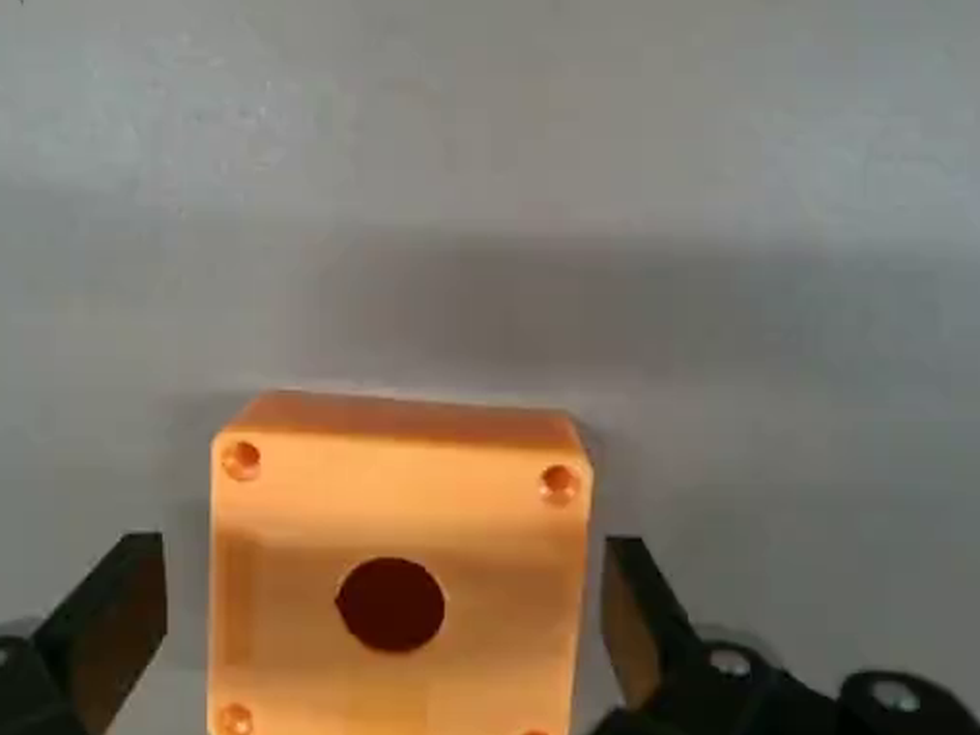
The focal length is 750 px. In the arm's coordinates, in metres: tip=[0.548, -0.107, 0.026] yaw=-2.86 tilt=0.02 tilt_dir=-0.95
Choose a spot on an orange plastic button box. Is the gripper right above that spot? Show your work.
Orange plastic button box: pixel (397, 565)
Going straight down, the gripper lands at: (388, 548)
Error right in the picture: about 0.001 m
Error up in the picture: about -0.003 m
Picture right, in the arm's axes = (cos(yaw), sin(yaw)) = (cos(-2.86), sin(-2.86)) = (-0.961, -0.278)
Picture up, in the arm's axes = (-sin(yaw), cos(yaw)) = (0.278, -0.961)
Move = error right * picture right + error up * picture up = 0.001 * (-0.961, -0.278) + (-0.003) * (0.278, -0.961) = (-0.002, 0.003) m
New position = tip + move = (0.548, -0.107) + (-0.002, 0.003) = (0.546, -0.104) m
Distance to move = sqrt((-0.002)^2 + 0.003^2) = 0.004 m
Lined up (within 0.02 m)? 0.004 < 0.02, so yes
